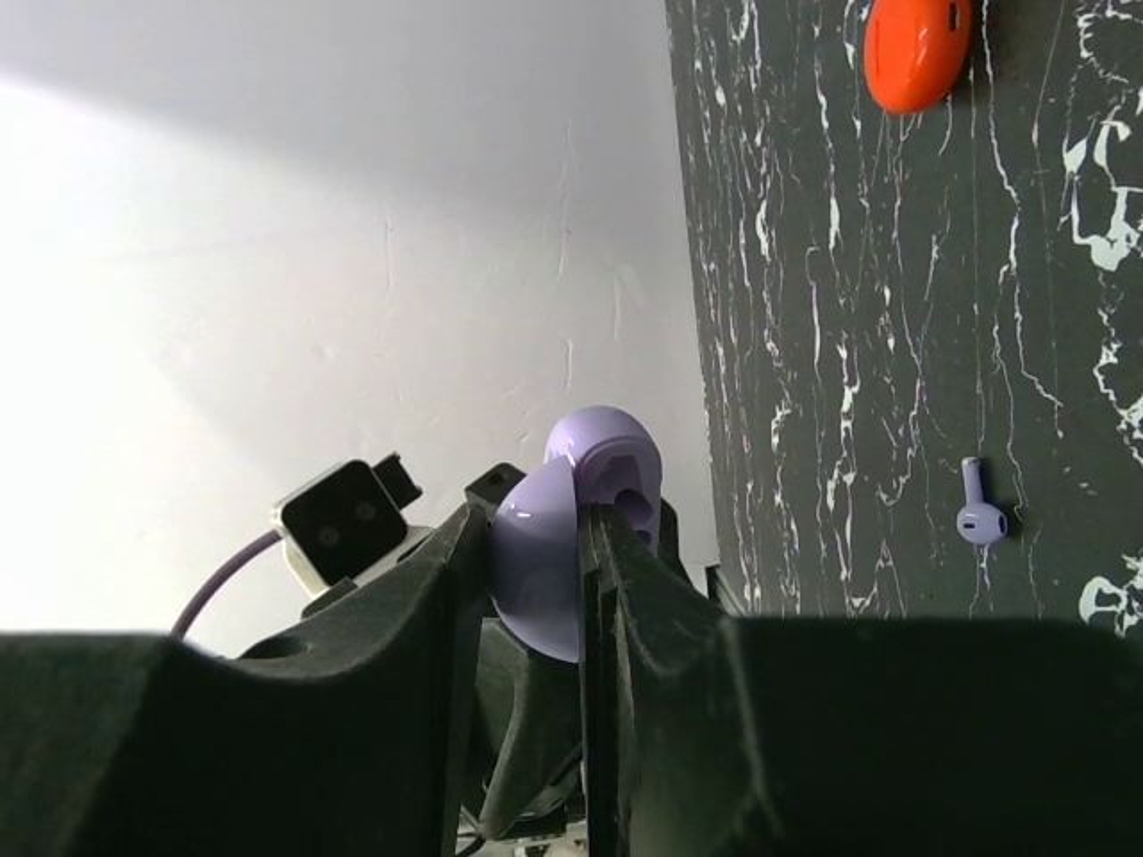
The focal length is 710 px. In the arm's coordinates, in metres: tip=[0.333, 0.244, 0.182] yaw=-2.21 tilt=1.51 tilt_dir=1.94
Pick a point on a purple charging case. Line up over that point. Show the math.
Purple charging case: pixel (534, 554)
Going straight down, the gripper lands at: (638, 503)
Error right in the picture: about 0.000 m
Error up in the picture: about 0.017 m (as if seen from straight overhead; perspective puts the point's pixel below the landing spot)
Picture right, in the arm's axes = (cos(yaw), sin(yaw)) = (cos(-2.21), sin(-2.21)) = (-0.597, -0.803)
Picture up, in the arm's axes = (-sin(yaw), cos(yaw)) = (0.803, -0.597)
Move = error right * picture right + error up * picture up = 0.000 * (-0.597, -0.803) + 0.017 * (0.803, -0.597) = (0.014, -0.010) m
New position = tip + move = (0.333, 0.244) + (0.014, -0.010) = (0.347, 0.234) m
Distance to move = sqrt(0.014^2 + (-0.010)^2) = 0.017 m
Lined up to begin with (within 0.02 m)? 0.017 < 0.02, so yes
